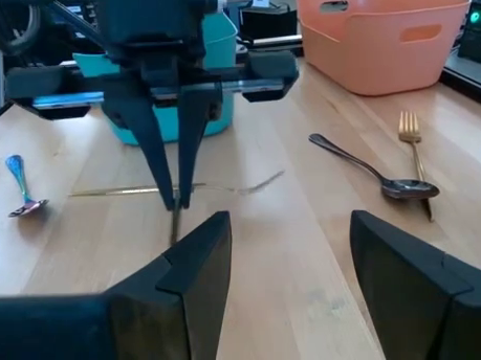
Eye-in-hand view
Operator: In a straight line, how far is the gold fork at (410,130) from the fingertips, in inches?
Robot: 13.5
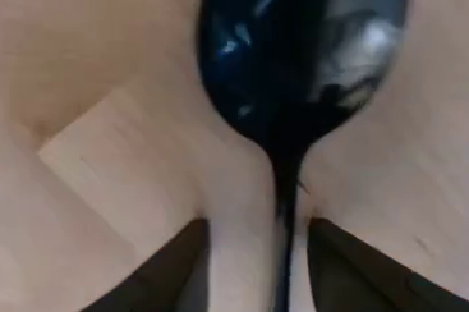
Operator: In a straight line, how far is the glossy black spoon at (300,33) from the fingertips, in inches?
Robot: 2.1
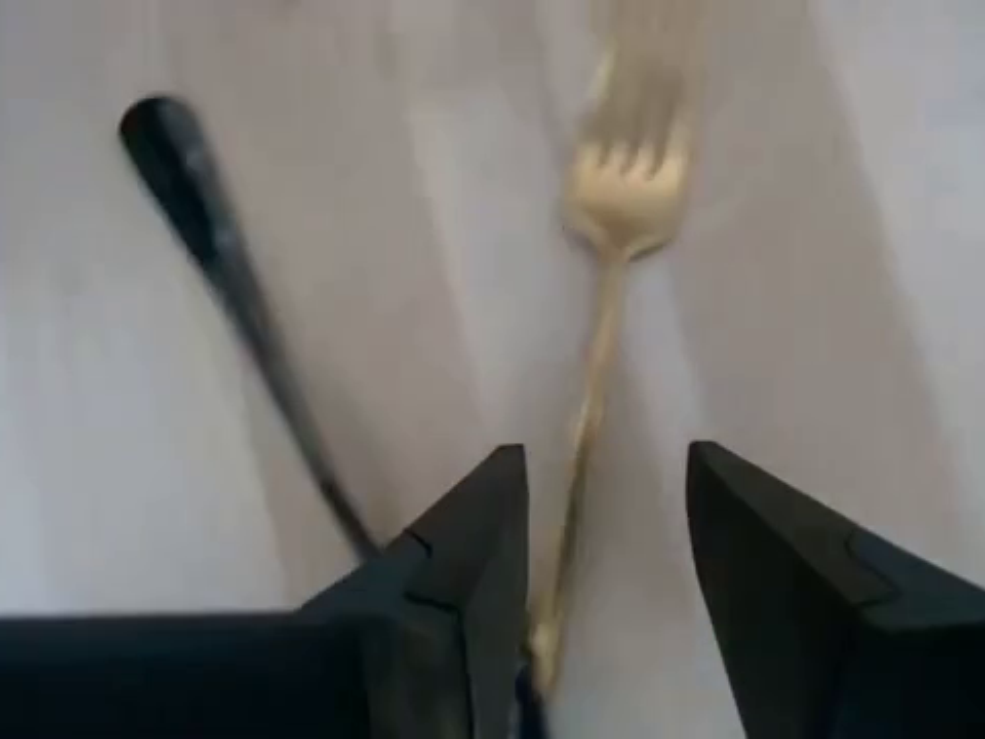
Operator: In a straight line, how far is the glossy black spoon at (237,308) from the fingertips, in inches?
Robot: 3.2
